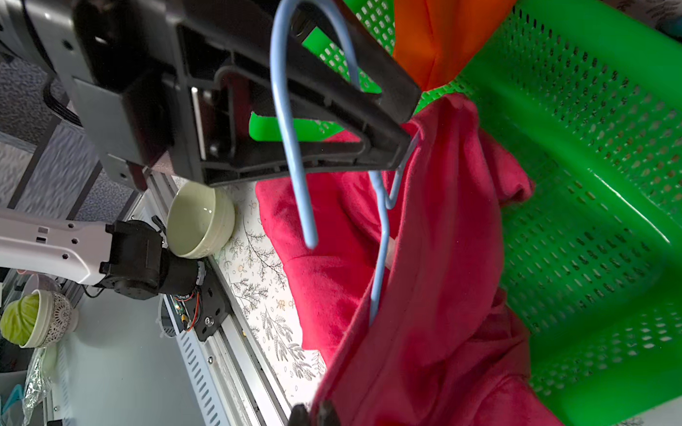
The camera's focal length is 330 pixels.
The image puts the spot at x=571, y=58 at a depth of 0.242 meters.
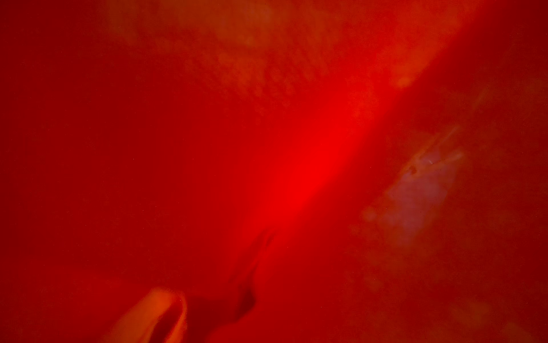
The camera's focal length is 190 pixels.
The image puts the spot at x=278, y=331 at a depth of 0.065 meters.
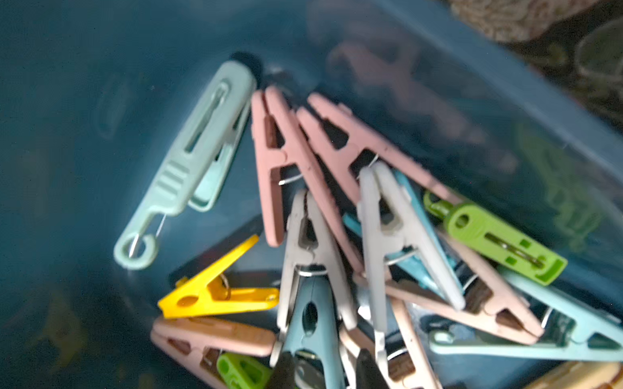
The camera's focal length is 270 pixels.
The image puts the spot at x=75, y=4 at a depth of 0.071 meters.
